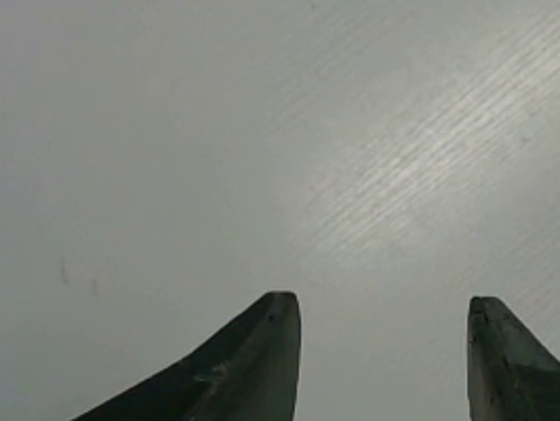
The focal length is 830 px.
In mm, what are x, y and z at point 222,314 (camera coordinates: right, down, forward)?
(-27, 52, 415)

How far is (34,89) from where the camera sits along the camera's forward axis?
1.381 ft

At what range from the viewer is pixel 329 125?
1.397 ft

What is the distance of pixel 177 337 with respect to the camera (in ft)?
1.357

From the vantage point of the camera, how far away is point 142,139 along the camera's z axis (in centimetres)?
42.1

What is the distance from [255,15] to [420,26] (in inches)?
3.38

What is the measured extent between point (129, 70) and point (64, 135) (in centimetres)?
4.5

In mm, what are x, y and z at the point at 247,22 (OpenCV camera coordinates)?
(-16, -96, 428)

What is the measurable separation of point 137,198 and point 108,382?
89 mm

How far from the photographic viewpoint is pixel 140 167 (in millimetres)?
420

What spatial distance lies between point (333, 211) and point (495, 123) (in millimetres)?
100

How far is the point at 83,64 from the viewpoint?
42.3 cm

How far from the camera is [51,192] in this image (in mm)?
417

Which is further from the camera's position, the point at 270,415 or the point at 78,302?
the point at 78,302

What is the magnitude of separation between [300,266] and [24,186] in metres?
0.137

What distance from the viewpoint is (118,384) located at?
411mm

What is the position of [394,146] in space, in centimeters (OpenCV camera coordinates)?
(6.0, -3.3, 42.6)

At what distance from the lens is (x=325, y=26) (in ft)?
1.411

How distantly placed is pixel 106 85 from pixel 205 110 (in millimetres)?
49

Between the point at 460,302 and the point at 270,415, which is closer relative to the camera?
the point at 270,415
